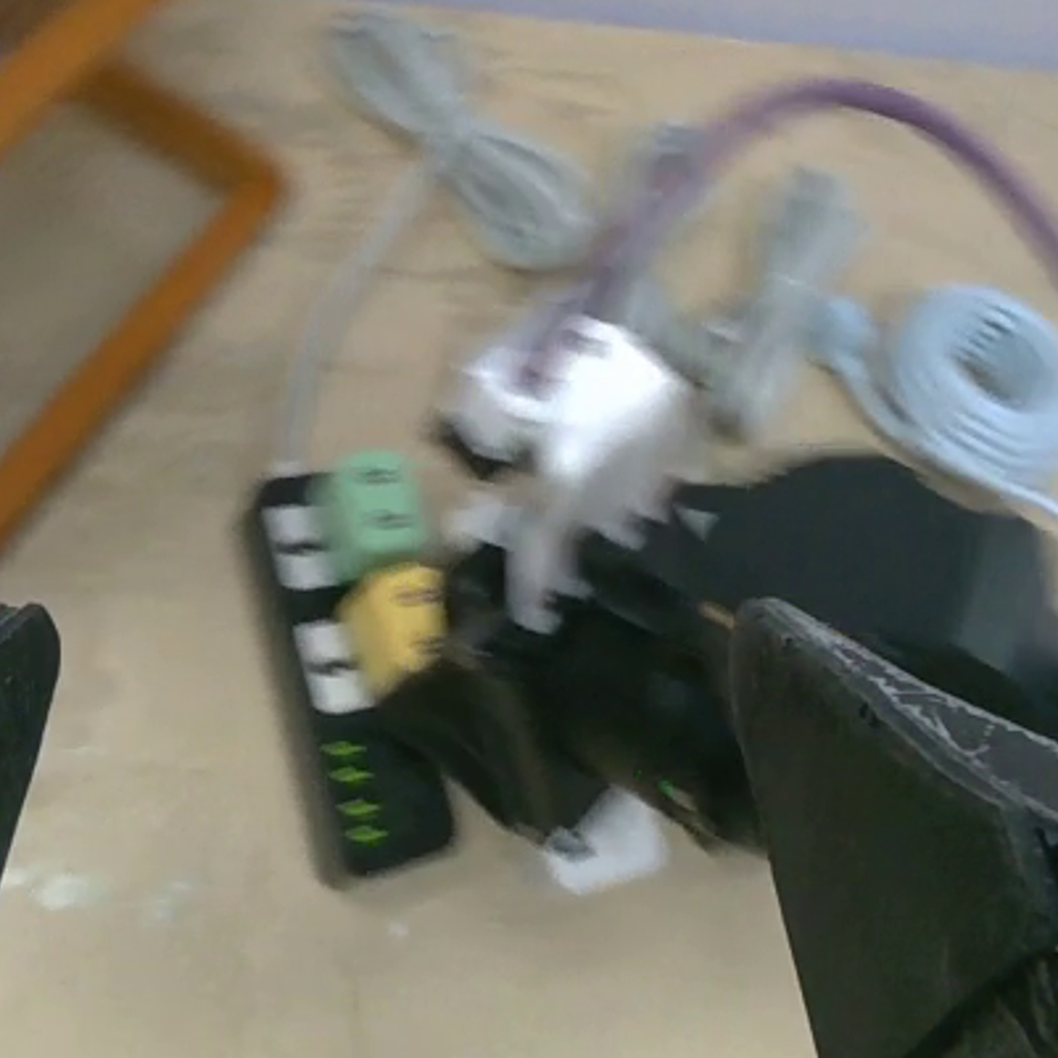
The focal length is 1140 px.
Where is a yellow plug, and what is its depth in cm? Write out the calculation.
Pixel: (394, 608)
Opposite edges: (382, 568), (414, 671)
Apparent span = √((414 - 382)² + (671 - 568)²) = 108 px
Physical span ≈ 3.9 cm
Distance = focal length × physical span / apparent span = 1140 × 3.9 / 108 = 41.2 cm
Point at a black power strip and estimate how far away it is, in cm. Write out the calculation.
Pixel: (378, 813)
Opposite edges: (302, 474), (391, 868)
Apparent span = √((391 - 302)² + (868 - 474)²) = 404 px
Physical span ≈ 15.6 cm
Distance = focal length × physical span / apparent span = 1140 × 15.6 / 404 = 44.0 cm
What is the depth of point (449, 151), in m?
0.61
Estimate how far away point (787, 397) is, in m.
0.60
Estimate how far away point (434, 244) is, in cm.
58.0
